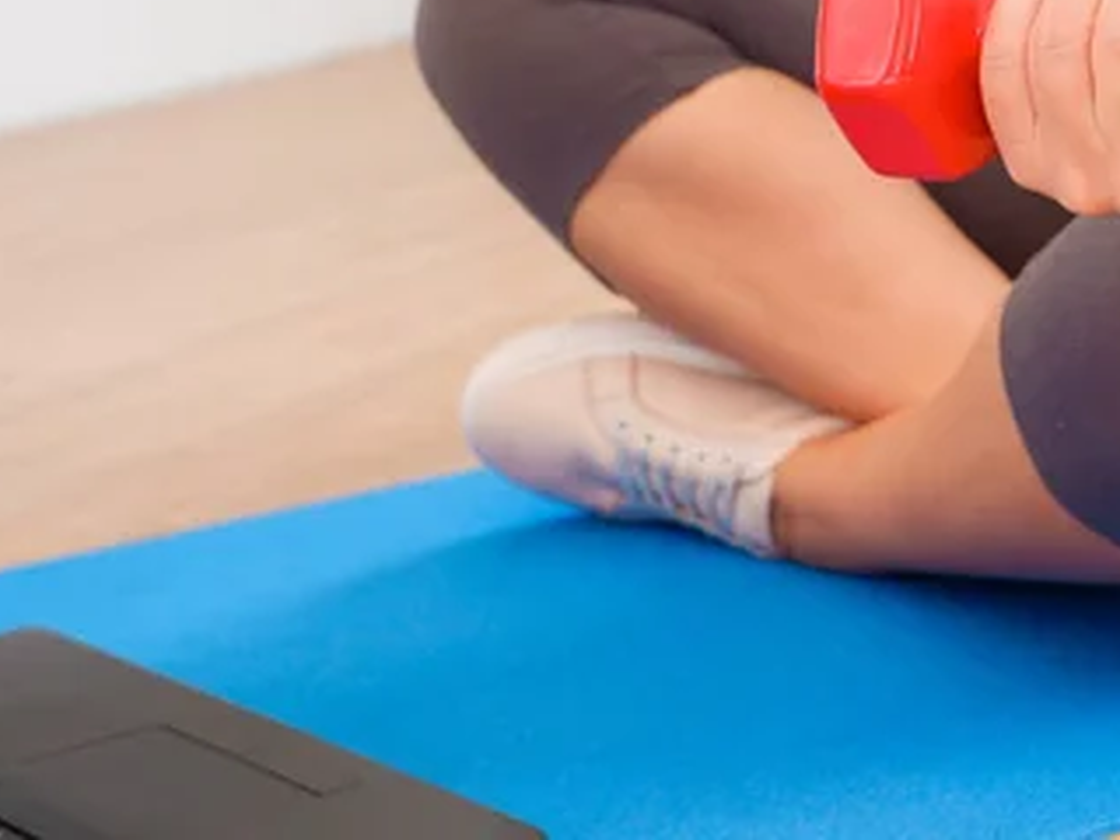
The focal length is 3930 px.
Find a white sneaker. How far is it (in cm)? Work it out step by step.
Position in the image: (638, 428)
Edge pixels: (467, 386), (841, 428)
Apparent size = sqrt((841 - 467)^2 + (428 - 386)^2) = 376 px
Real size ≈ 15.4 cm
Depth = focal length * real size / apparent size = 3930 * 15.4 / 376 = 161.0 cm
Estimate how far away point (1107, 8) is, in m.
1.057
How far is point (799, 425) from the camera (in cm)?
154.4
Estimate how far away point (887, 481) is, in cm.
145.8
